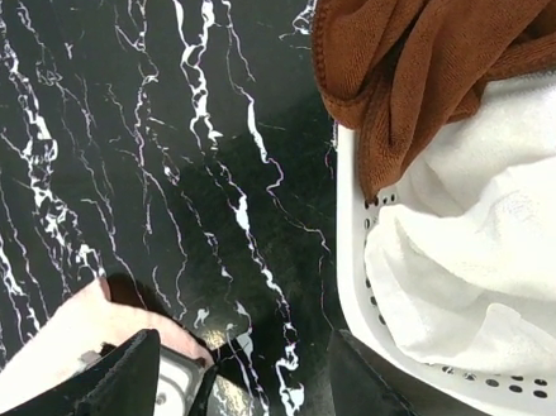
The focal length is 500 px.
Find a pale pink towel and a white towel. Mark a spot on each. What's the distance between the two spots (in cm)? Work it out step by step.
Pale pink towel: pixel (89, 321), depth ≈ 49.3 cm
White towel: pixel (505, 266), depth ≈ 27.6 cm
Difference in the image plane ≈ 30.6 cm
Depth difference = 49.3 - 27.6 = 21.7 cm
Total distance = sqrt(difference in the image plane^2 + depth difference^2) = sqrt(30.6^2 + 21.7^2) = 37.5 cm
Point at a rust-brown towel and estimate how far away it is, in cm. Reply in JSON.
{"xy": [410, 41], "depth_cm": 24.4}
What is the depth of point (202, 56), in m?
0.401
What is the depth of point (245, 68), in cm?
38.5
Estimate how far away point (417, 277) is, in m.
0.306
